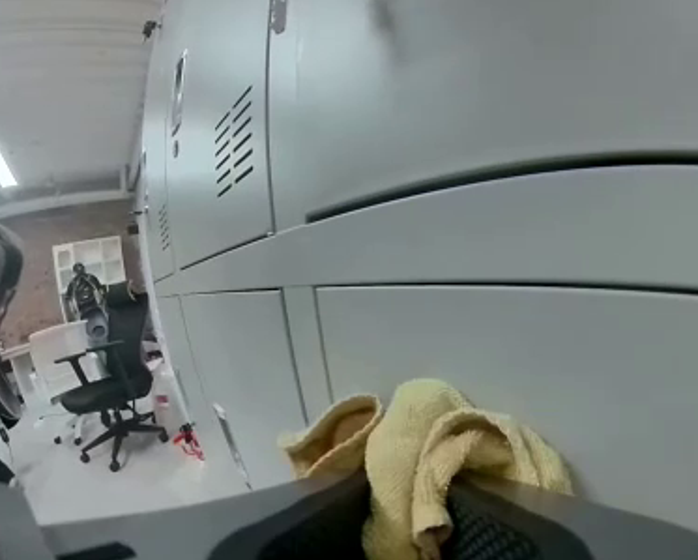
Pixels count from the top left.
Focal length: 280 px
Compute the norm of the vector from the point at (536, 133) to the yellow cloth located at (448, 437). Around 10.0 cm
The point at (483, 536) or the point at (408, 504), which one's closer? The point at (483, 536)
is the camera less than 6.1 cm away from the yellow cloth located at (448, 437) No
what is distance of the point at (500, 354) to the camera Around 7.4 cm
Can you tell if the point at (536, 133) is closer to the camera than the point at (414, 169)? Yes
